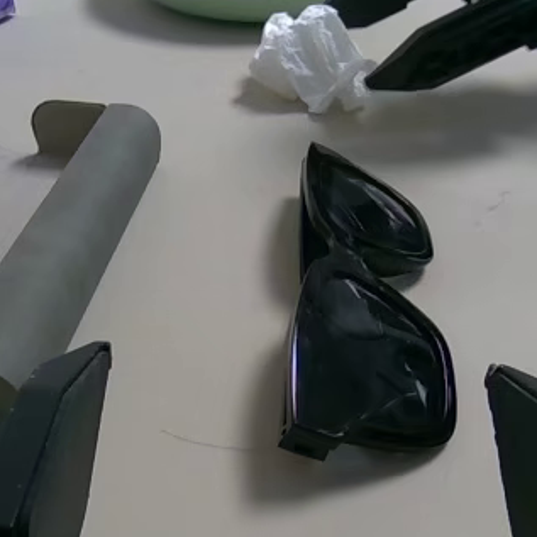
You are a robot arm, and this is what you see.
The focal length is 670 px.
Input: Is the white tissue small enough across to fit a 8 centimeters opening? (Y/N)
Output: Y
